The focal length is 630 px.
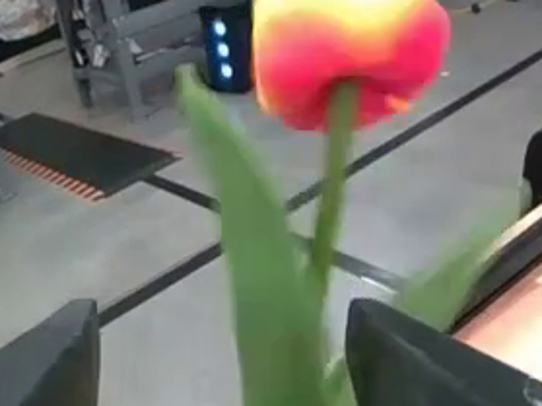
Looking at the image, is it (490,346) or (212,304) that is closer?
(490,346)

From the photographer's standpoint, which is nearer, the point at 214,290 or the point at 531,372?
the point at 531,372

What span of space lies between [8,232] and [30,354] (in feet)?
8.638

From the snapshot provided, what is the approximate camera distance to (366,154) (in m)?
2.637

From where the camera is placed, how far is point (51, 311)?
6.499 feet

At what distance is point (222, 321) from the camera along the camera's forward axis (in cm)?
185.9

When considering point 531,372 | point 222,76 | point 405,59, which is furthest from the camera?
point 222,76

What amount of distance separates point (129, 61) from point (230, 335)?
1950mm

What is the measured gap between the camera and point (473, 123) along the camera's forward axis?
109.19 inches

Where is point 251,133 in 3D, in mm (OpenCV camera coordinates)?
(-107, -334, 3061)

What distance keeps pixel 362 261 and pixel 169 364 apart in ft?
2.182

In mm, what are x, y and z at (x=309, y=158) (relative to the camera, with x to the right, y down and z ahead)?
(153, -191, 2800)

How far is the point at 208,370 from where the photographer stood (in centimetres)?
168.1

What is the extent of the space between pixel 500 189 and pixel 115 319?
1361mm

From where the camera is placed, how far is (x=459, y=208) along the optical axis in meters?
2.185

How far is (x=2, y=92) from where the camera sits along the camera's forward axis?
4.304 meters

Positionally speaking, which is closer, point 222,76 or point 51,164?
point 51,164

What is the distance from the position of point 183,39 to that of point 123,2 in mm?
542

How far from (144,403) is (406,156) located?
1.479 meters

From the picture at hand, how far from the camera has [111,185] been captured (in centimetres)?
275.1

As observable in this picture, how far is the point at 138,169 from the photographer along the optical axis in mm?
2841

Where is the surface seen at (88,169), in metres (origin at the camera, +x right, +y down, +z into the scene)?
(-0.882, -0.159, 2.938)

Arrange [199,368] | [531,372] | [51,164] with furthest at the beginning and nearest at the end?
1. [51,164]
2. [199,368]
3. [531,372]
